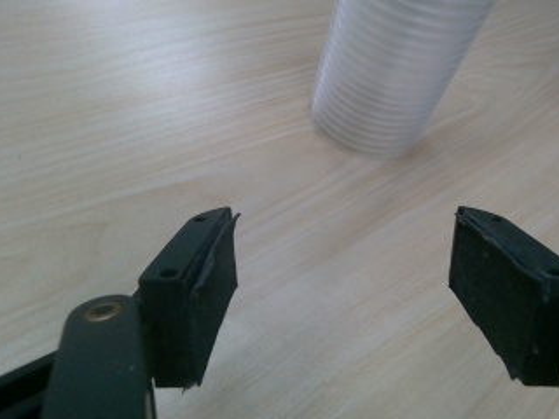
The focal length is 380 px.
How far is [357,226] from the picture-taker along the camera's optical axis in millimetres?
187

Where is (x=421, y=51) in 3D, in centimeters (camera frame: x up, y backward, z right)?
(7.1, -16.4, 6.4)

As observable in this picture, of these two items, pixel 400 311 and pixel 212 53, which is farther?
pixel 212 53

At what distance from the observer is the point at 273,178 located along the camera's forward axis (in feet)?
0.651

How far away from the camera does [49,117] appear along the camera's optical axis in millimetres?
201

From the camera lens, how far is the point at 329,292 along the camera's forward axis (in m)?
0.164

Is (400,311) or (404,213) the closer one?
(400,311)

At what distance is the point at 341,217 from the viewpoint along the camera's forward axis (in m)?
0.190

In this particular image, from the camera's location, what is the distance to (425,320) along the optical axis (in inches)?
6.39

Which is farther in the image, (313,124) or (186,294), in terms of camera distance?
(313,124)

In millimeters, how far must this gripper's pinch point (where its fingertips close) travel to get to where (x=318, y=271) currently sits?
61

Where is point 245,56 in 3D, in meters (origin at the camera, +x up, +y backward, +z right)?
(0.103, -0.258, -0.022)

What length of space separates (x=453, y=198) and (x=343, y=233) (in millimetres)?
74

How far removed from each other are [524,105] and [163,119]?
262 mm

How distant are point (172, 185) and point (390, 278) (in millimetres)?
113

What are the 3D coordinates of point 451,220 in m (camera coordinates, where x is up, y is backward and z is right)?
(-0.006, -0.198, 0.093)

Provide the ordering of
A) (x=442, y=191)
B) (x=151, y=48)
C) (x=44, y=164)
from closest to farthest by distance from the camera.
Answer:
(x=44, y=164), (x=442, y=191), (x=151, y=48)

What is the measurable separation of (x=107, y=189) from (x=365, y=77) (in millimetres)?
133

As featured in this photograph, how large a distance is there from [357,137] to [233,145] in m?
0.068

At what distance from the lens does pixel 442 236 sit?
0.191 metres

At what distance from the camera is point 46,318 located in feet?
0.474

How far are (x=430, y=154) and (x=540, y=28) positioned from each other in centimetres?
26.7

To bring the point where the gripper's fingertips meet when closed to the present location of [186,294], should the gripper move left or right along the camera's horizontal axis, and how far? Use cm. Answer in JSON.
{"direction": "left", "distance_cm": 3.5}

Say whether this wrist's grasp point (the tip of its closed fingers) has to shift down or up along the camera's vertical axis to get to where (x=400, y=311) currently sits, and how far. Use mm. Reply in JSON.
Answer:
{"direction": "down", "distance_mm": 38}

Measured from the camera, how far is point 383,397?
0.465 ft

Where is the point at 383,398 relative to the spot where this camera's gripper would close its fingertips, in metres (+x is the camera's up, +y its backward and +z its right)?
(-0.065, -0.029, 0.022)

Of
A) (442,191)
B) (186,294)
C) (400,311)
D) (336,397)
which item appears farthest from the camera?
(442,191)
